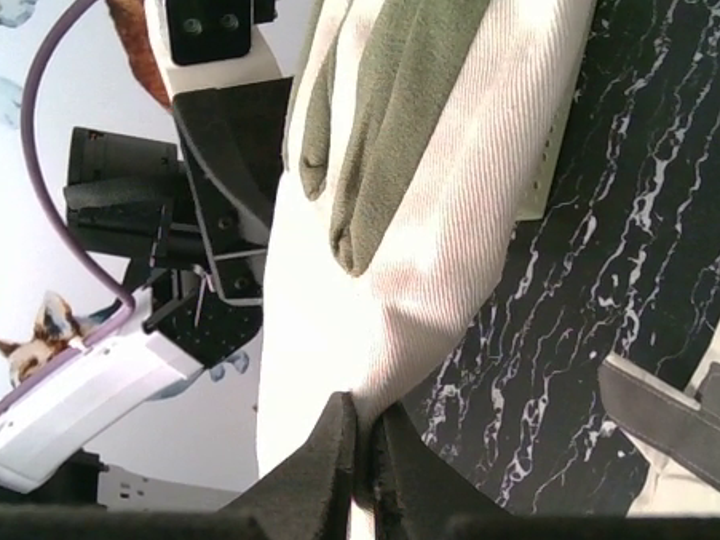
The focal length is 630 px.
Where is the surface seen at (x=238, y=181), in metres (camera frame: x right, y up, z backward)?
(-0.053, 0.038, -0.278)

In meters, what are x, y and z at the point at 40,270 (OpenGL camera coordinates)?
(-0.393, -0.002, -0.782)

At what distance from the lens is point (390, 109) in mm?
117

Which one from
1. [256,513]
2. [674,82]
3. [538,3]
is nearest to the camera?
[256,513]

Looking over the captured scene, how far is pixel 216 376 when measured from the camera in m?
0.904

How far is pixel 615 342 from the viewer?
20.60 inches

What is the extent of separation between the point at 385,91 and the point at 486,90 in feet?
0.062

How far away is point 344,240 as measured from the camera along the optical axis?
0.424ft

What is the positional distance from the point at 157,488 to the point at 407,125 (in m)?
0.533

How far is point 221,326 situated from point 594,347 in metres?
0.323

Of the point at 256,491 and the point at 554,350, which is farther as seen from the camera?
the point at 554,350

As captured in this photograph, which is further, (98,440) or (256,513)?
(98,440)

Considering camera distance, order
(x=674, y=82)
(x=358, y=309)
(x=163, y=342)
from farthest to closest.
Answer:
(x=674, y=82)
(x=163, y=342)
(x=358, y=309)

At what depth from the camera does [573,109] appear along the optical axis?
2.141 ft

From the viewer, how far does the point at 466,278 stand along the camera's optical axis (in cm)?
12.0

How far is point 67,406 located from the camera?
44.5 centimetres

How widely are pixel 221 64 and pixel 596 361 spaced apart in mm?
394

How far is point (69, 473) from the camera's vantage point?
50.6 centimetres

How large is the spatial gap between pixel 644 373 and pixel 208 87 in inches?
14.06

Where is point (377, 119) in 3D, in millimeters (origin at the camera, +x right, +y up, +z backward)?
(3, 28, -121)

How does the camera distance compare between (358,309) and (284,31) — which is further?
(284,31)

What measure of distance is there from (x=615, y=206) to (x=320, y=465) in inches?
21.15

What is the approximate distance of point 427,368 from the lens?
0.128 meters
